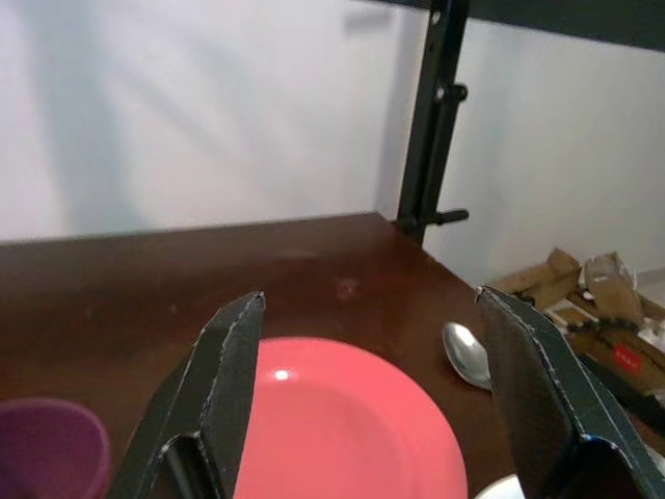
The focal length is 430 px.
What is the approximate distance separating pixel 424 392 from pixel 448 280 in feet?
0.680

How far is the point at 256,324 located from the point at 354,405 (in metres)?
0.233

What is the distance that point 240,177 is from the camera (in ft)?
2.791

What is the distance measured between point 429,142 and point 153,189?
529mm

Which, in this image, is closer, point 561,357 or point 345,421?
point 561,357

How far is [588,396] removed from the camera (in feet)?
0.227

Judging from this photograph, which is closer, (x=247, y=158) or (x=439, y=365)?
(x=439, y=365)

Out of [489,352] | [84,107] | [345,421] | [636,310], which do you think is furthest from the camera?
[636,310]

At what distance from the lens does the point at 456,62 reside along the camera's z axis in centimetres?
76.8

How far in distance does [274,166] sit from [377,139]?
25.0 cm

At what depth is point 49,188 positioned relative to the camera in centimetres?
71.5

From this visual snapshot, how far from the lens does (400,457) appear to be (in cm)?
27.8

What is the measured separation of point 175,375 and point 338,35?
2.830 feet

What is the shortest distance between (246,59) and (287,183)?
0.833 feet

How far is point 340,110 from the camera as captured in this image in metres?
0.887

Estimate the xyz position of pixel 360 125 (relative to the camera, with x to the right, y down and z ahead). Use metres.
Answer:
(0.054, -0.268, 0.922)

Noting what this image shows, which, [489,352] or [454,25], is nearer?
[489,352]

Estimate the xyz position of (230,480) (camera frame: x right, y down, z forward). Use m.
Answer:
(-0.019, 0.042, 0.075)

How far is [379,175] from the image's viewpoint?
1004 mm

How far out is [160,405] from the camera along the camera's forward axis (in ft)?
0.228

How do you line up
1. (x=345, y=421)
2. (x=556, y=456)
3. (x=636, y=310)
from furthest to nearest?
(x=636, y=310) > (x=345, y=421) > (x=556, y=456)

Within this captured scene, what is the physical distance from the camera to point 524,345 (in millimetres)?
83

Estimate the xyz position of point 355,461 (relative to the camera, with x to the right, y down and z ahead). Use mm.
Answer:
(13, 138, 273)
